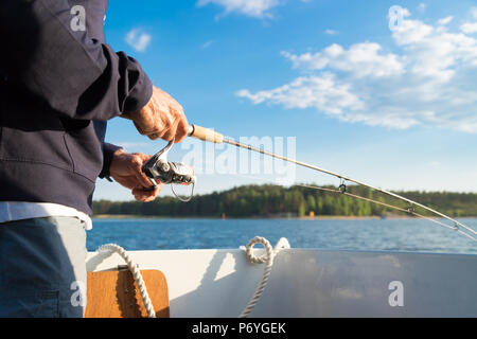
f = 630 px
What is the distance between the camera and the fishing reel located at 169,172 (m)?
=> Somewhere near 1.242 m.
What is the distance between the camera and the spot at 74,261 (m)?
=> Somewhere near 0.923 m.
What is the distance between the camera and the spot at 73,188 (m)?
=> Somewhere near 0.935 m.
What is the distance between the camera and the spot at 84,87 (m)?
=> Somewhere near 0.889 m.
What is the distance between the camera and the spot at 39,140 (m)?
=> Somewhere near 0.897 m.
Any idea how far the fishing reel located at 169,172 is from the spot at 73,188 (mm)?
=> About 326 mm, straight-line.
